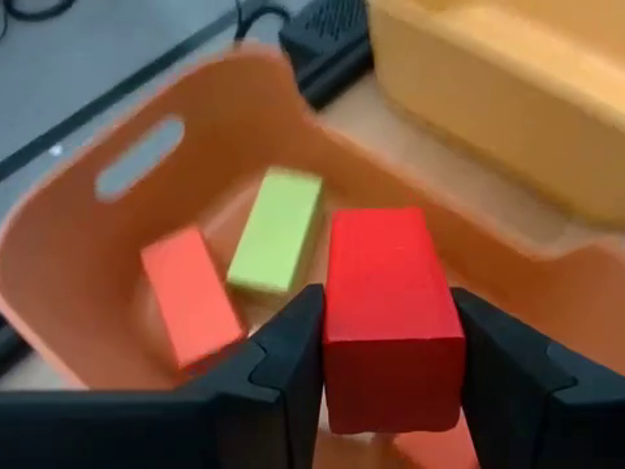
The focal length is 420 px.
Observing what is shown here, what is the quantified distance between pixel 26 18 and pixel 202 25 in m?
0.688

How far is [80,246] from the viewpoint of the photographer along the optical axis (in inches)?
7.06

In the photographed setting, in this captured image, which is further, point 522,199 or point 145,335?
point 522,199

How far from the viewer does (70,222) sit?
0.570 ft

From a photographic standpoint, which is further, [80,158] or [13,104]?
[13,104]

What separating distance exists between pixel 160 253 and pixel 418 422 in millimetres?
146

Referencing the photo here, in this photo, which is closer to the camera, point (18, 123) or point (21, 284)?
point (21, 284)

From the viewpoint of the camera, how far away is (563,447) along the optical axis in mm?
53

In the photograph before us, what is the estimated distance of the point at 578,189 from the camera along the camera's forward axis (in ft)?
0.671

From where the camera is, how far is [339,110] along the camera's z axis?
27.3 centimetres

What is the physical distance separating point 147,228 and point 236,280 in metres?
0.053

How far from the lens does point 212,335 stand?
0.181 metres

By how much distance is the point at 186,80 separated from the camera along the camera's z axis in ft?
0.612

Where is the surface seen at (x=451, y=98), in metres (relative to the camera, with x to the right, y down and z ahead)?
(0.074, -0.073, 0.220)

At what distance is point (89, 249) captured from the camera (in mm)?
184

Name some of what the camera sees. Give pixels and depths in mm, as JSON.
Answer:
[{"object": "red bar", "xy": [391, 313], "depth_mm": 88}]

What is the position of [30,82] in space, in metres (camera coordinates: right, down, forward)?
(-0.973, -0.525, 1.535)

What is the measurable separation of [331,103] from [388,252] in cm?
19.0
